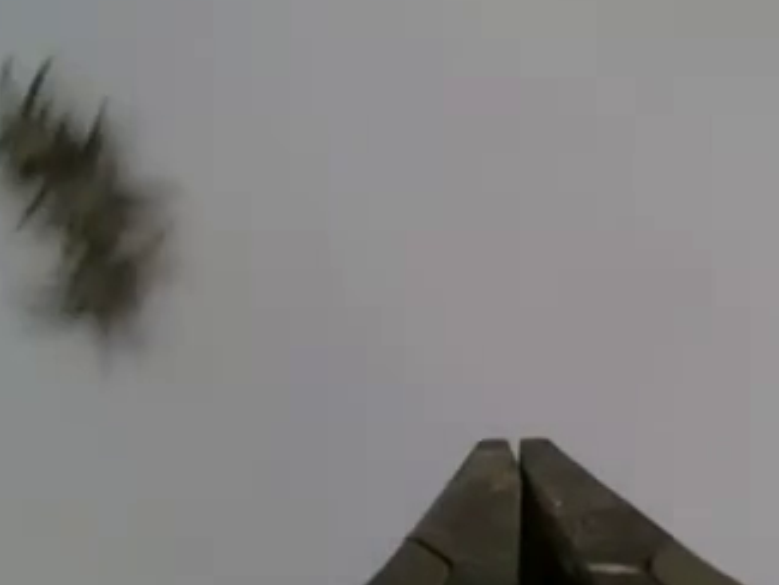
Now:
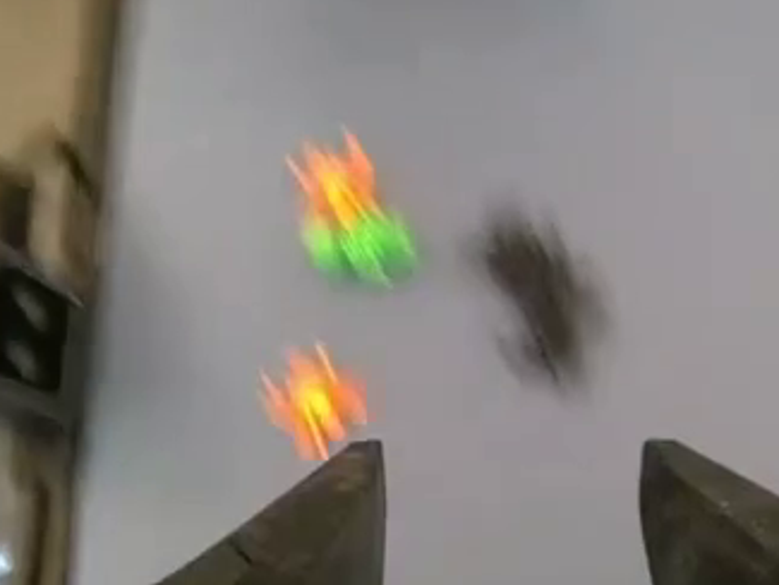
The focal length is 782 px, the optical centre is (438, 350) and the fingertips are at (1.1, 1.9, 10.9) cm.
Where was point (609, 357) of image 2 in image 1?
[172, 288]
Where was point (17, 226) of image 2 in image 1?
out of view
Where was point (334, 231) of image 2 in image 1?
out of view
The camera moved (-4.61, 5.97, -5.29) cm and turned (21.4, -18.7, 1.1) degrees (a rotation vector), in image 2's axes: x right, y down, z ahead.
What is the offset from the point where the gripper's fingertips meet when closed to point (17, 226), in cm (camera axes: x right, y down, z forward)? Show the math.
Match in image 1: out of view, so can't triangulate
Estimated depth: about 25.5 cm
Right of the camera: about -13.9 cm
Down from the camera: about -4.1 cm
From the fingertips = (right, down, depth) - fingertips = (-13.9, -4.1, 25.5) - (1.1, 1.9, 10.9) = (-15.0, -6.0, 14.6) cm
Between the fingers? no
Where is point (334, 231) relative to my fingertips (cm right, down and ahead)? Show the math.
Match in image 1: out of view, so can't triangulate
Estimated depth: about 25.4 cm
Right of the camera = (x - centre x) * depth / focal length = (334 - 438) * 25.4 / 782 = -3.4 cm
Down from the camera = (y - centre y) * depth / focal length = (231 - 350) * 25.4 / 782 = -3.9 cm
From the fingertips = (right, down, depth) - fingertips = (-3.4, -3.9, 25.4) - (1.1, 1.9, 10.9) = (-4.5, -5.8, 14.5) cm
Between the fingers? no
